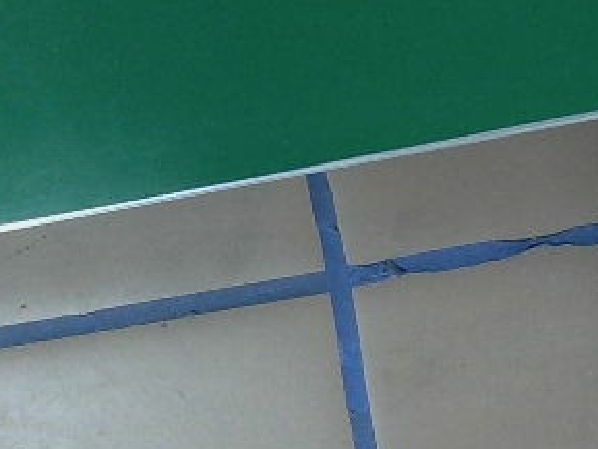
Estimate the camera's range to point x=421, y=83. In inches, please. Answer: 14.2 inches
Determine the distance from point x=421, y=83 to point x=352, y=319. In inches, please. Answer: 5.0 inches
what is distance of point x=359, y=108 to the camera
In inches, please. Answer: 14.3 inches
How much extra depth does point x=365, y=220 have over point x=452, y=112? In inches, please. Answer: 3.2 inches
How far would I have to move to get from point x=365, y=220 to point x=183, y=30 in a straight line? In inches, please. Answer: 4.9 inches
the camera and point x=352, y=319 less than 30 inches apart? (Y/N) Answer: Y
